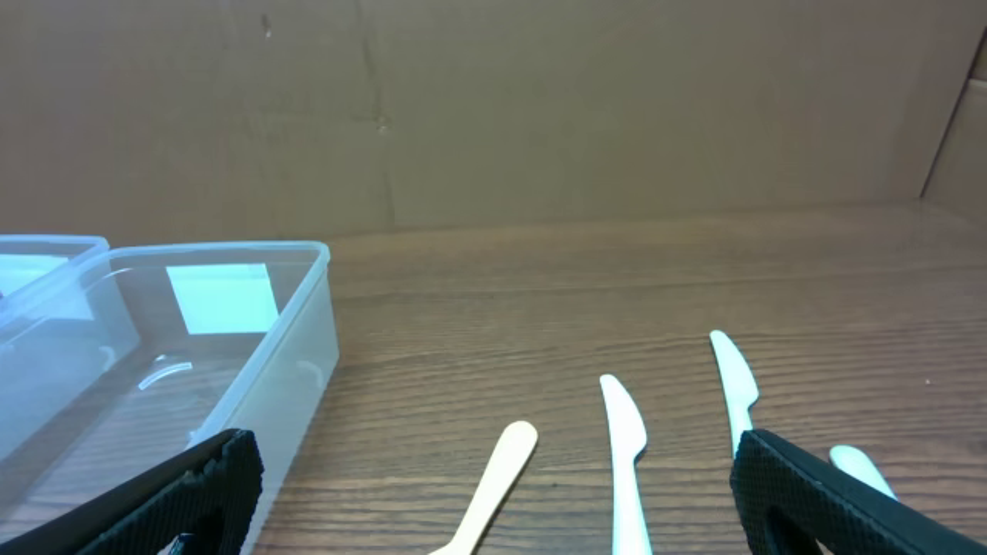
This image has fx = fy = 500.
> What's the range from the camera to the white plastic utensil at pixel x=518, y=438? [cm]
32.2
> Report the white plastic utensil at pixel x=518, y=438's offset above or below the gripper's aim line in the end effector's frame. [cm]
down 15.8
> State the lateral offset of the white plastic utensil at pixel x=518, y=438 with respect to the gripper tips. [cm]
right 1.8
